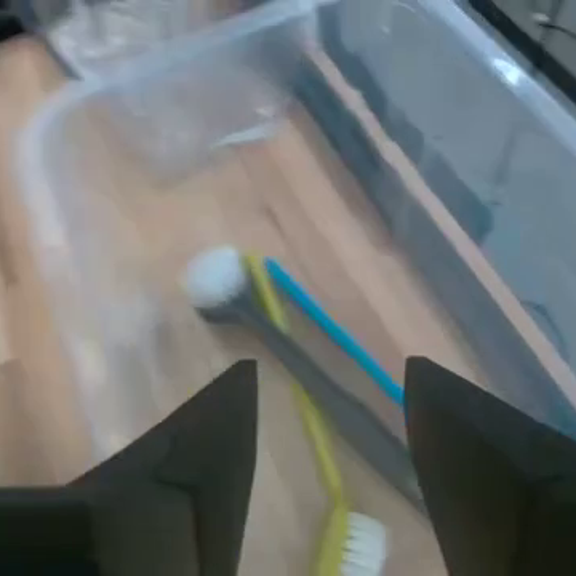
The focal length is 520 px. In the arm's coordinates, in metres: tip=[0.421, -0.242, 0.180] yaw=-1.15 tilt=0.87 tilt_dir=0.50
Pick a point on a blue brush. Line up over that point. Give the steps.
Blue brush: at (338, 335)
Where the gripper would land: (338, 495)
Offset right in the picture ≈ 0.003 m
Offset up in the picture ≈ 0.088 m
Picture right, in the arm's axes = (cos(yaw), sin(yaw)) = (cos(-1.15), sin(-1.15)) = (0.408, -0.913)
Picture up, in the arm's axes = (-sin(yaw), cos(yaw)) = (0.913, 0.408)
Move = offset right * picture right + offset up * picture up = 0.003 * (0.408, -0.913) + 0.088 * (0.913, 0.408) = (0.082, 0.033) m
New position = tip + move = (0.421, -0.242) + (0.082, 0.033) = (0.503, -0.209) m
Length of the move = sqrt(0.082^2 + 0.033^2) = 0.088 m
Lined up before moving (within 0.02 m)? 0.088 >= 0.02, so no
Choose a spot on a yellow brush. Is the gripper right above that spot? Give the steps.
Yellow brush: at (320, 456)
Where the gripper would land: (338, 495)
Offset right in the picture ≈ -0.008 m
Offset up in the picture ≈ 0.020 m
Picture right, in the arm's axes = (cos(yaw), sin(yaw)) = (cos(-1.15), sin(-1.15)) = (0.408, -0.913)
Picture up, in the arm's axes = (-sin(yaw), cos(yaw)) = (0.913, 0.408)
Move = offset right * picture right + offset up * picture up = -0.008 * (0.408, -0.913) + 0.020 * (0.913, 0.408) = (0.015, 0.015) m
New position = tip + move = (0.421, -0.242) + (0.015, 0.015) = (0.436, -0.227) m
Length of the move = sqrt(0.015^2 + 0.015^2) = 0.021 m
Lined up (within 0.02 m)? 0.021 >= 0.02, so no
